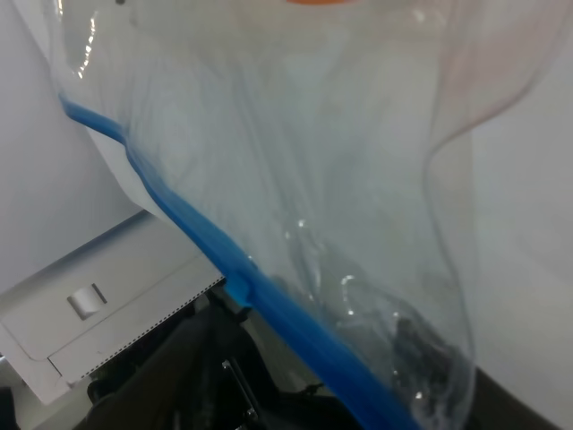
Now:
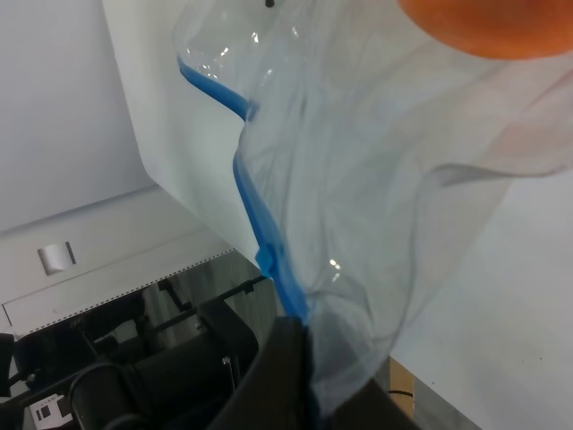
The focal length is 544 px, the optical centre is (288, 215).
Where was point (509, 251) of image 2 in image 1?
[402, 182]
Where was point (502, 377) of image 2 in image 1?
[446, 317]
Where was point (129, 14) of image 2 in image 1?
[58, 48]
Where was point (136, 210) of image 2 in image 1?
[150, 237]
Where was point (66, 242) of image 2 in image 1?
[92, 284]
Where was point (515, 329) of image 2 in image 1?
[436, 263]
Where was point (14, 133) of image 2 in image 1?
out of view
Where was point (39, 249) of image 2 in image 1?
[69, 297]
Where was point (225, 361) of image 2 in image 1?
[225, 365]
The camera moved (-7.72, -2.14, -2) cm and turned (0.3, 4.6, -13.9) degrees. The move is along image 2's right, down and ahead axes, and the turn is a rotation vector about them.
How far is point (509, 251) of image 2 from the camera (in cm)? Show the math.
Match in image 1: (402, 182)
Lens distortion: small
Corrected for the turn = (402, 182) rotated by (-0.3, -4.6, 13.9) degrees = (362, 208)
Disparity in x = 362 - 509 = -147 px
Pixels from centre = 362 - 288 = 74 px
Depth = (focal length * move right - pixels from centre * move ahead) / disparity = (544 * (-7.72) - 74 * (-2)) / (-147) = (-4199.68 - (-148)) / (-147) = -4051.68 / (-147) = 27.6 cm
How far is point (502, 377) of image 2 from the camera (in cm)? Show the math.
Match in image 1: (446, 317)
Lens distortion: small
Corrected for the turn = (446, 317) rotated by (-0.3, -4.6, 13.9) degrees = (371, 347)
Disparity in x = 371 - 502 = -131 px
Pixels from centre = 371 - 288 = 83 px
Depth = (focal length * move right - pixels from centre * move ahead) / disparity = (544 * (-7.72) - 83 * (-2)) / (-131) = (-4199.68 - (-166)) / (-131) = -4033.68 / (-131) = 30.8 cm
